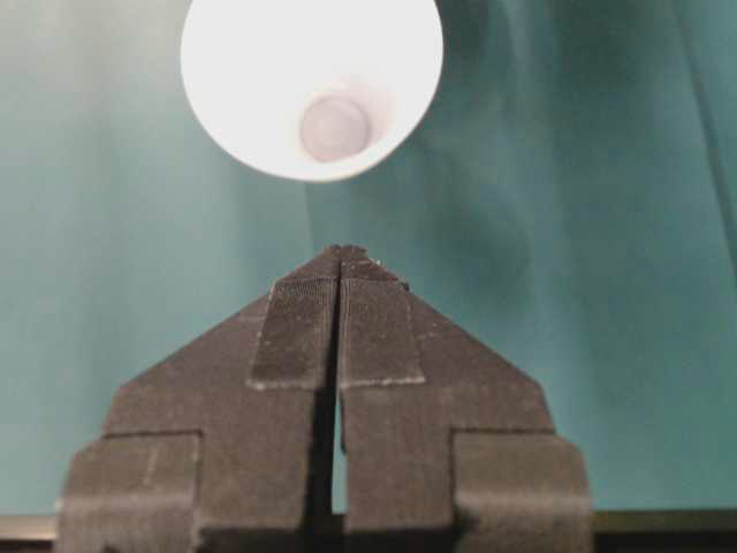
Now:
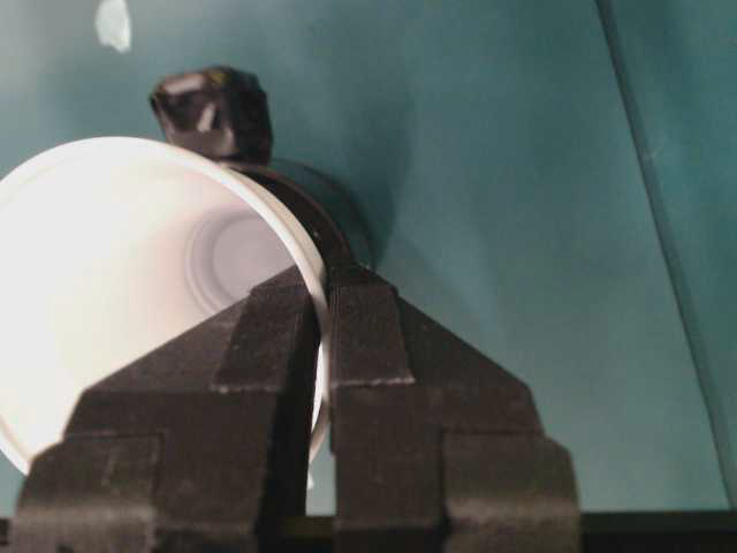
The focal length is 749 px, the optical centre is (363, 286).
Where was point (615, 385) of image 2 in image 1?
[652, 95]
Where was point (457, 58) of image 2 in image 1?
out of view
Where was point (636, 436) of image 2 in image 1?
[668, 144]
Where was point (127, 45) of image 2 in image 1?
out of view
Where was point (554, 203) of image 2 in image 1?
out of view
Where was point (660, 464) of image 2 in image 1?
[689, 174]
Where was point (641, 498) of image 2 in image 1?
[670, 206]
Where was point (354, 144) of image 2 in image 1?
out of view
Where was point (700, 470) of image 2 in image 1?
[725, 183]
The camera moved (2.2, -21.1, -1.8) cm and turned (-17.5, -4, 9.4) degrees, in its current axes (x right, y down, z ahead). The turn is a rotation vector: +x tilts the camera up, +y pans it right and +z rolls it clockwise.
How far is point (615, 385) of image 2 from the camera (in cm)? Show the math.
Match in image 1: (652, 95)
Lens distortion: small
With the camera's turn undone = (652, 95) rotated by (17.5, 4, -9.4) degrees = (701, -251)
Parallax in y = -251 - 385 = -636 px
Pixels from centre = -251 - 286 = -537 px
Depth = (focal length × move down - pixels from centre × move ahead) / parallax = (749 × (-21.1) - (-537) × (-1.8)) / (-636) = (-15803.9 - 966.6) / (-636) = -16770.5 / (-636) = 26.4 cm
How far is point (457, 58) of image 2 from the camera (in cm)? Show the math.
Match in image 1: out of view, so can't triangulate
Depth by eye ≈ 24.7 cm
